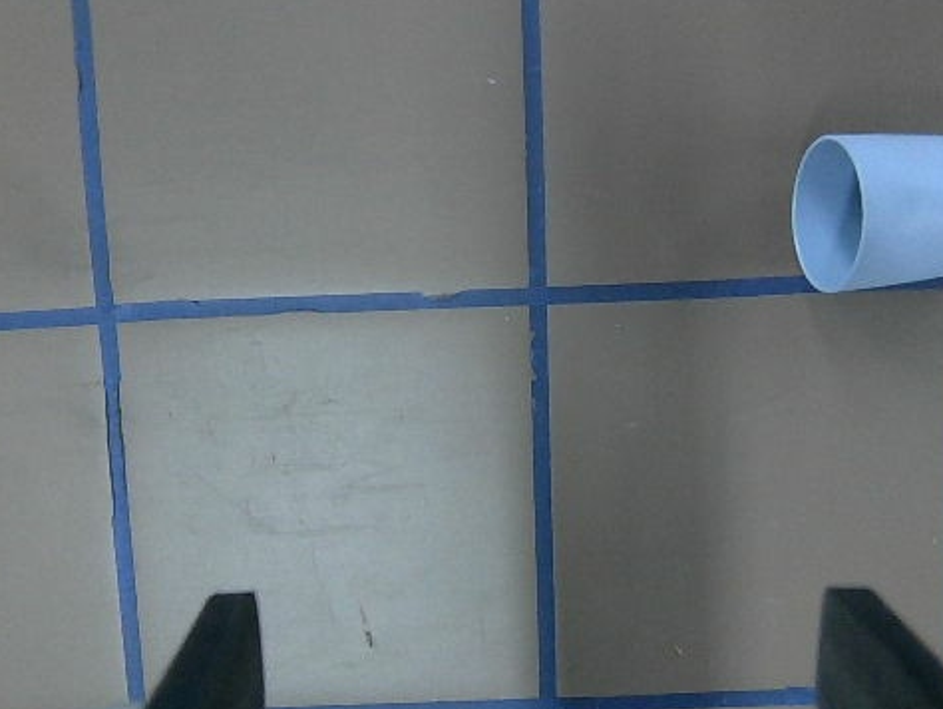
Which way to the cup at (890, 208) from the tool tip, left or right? My answer: right.
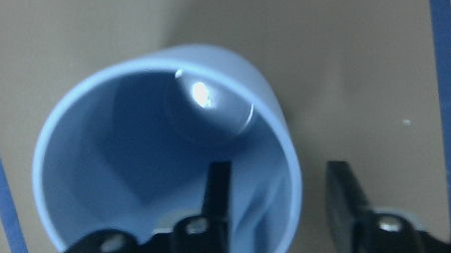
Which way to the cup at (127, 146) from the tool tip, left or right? My answer: left.
